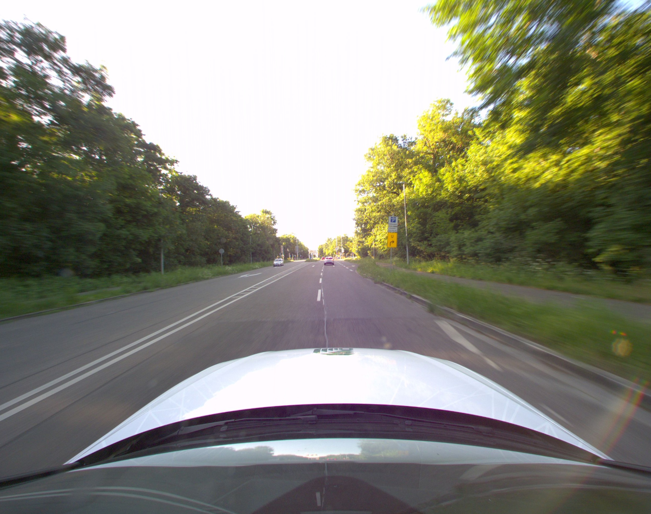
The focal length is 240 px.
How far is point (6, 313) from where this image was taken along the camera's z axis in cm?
777

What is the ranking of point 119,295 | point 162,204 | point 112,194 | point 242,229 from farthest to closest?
point 242,229 → point 162,204 → point 112,194 → point 119,295

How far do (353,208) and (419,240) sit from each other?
629 inches

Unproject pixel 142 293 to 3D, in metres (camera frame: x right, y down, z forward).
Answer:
(-10.00, 2.00, 12.98)

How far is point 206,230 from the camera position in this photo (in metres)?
40.6

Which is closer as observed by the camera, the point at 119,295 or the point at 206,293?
the point at 206,293

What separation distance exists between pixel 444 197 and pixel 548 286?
16.1 m

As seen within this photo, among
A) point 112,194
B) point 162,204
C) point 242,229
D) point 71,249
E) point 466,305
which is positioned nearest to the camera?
point 466,305

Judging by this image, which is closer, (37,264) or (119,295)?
(119,295)

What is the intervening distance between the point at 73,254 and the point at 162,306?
1241 cm

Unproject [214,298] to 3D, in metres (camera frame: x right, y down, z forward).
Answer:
(-4.39, 1.62, 9.25)

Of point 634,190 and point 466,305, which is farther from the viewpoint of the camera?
point 634,190

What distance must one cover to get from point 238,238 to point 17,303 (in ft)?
123

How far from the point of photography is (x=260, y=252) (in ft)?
227

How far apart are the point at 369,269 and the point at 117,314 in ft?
49.4

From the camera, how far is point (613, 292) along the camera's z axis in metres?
6.67

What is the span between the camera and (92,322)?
6293 mm

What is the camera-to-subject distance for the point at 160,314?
22.2 feet

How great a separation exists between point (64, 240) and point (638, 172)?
27.2 metres

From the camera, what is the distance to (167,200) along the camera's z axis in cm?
2292

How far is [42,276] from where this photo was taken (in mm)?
16110

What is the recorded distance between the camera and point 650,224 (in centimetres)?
706

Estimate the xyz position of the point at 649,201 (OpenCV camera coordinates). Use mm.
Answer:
(8789, -1463, 6702)
